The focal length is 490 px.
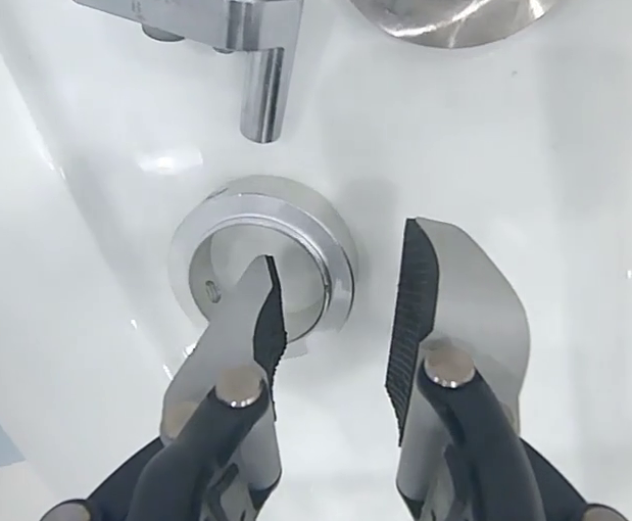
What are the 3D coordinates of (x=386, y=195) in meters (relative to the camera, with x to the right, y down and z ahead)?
(0.019, -0.017, 0.133)

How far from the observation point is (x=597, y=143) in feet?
0.378

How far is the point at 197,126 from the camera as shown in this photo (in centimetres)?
13.3

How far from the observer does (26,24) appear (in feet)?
0.413

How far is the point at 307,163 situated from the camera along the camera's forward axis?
0.133 meters

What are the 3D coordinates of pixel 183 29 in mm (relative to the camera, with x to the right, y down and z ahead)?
(-28, -47, 99)

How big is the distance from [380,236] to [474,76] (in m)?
0.051

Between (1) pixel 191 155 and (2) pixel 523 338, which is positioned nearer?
(2) pixel 523 338

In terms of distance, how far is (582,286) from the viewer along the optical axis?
0.135 metres

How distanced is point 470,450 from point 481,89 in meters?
0.083

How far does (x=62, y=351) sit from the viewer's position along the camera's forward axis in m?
0.184

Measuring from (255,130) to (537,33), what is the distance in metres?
0.073

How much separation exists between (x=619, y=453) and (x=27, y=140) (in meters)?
0.214

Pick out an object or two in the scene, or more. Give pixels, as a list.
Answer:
- polished collar ring [252,197]

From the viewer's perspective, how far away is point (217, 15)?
3.77 inches

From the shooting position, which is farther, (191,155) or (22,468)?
(22,468)

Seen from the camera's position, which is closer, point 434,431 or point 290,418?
point 434,431

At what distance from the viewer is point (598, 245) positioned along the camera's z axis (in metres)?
0.128
